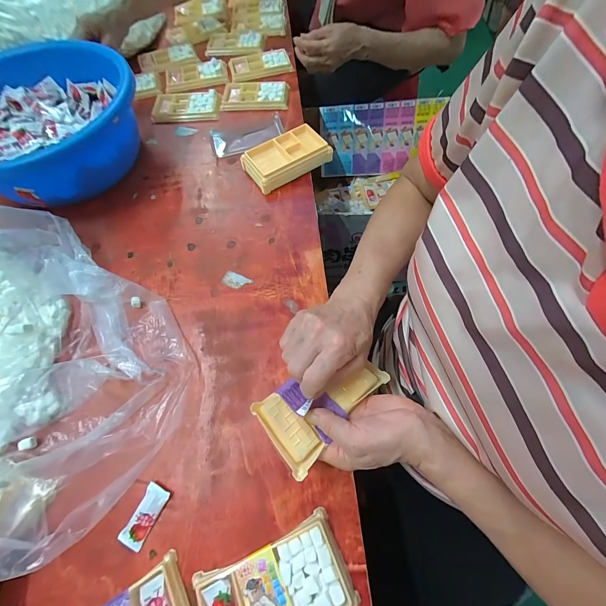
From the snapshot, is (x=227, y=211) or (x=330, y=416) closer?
(x=330, y=416)

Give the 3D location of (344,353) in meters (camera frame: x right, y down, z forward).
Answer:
(0.037, 0.045, 0.255)

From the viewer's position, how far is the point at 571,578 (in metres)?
0.20

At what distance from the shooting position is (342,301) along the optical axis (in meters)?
0.32

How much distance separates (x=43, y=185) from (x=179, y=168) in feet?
0.66

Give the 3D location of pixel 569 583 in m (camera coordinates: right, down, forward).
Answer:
(0.189, 0.199, 0.203)

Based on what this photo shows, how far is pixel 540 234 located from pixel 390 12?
0.84 meters

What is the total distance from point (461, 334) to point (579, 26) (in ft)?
0.60

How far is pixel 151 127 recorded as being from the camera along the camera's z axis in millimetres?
581

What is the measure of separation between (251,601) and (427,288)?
31.6 centimetres

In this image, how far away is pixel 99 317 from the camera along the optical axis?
1.266 ft

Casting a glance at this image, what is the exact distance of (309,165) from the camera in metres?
0.49

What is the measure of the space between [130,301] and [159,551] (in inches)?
11.28

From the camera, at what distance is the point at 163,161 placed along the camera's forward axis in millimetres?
530

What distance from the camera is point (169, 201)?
0.48 meters

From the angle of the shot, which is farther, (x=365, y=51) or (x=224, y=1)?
(x=224, y=1)

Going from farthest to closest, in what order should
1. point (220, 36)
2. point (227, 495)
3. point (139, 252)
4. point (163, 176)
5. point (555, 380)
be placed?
point (220, 36) > point (163, 176) > point (139, 252) > point (227, 495) > point (555, 380)

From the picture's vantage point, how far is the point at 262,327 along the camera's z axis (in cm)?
38.4

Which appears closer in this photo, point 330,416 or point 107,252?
point 330,416

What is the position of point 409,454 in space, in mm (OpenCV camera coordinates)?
(91, 129, 244)

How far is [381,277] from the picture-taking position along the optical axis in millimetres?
323

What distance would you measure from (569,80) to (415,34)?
65.3cm

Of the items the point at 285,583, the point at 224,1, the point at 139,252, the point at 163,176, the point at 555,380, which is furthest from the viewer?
the point at 224,1
